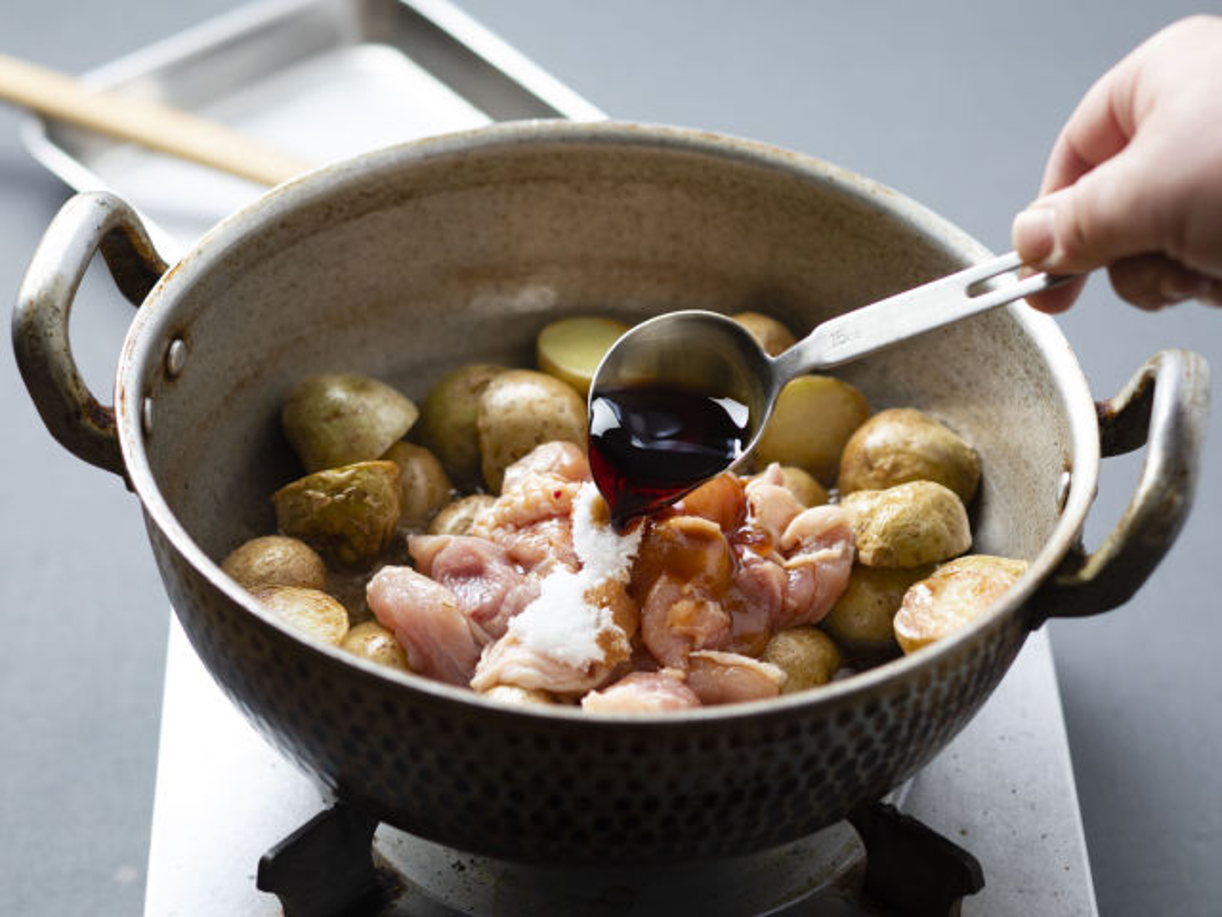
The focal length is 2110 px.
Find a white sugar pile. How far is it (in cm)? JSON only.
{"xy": [569, 591], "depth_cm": 55.1}
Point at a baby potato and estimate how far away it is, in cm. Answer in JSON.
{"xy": [907, 455], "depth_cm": 60.0}
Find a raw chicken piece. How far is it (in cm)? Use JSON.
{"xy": [550, 663], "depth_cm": 53.6}
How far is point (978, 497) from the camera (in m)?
0.615
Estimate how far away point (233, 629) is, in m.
0.487
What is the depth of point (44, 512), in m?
0.736
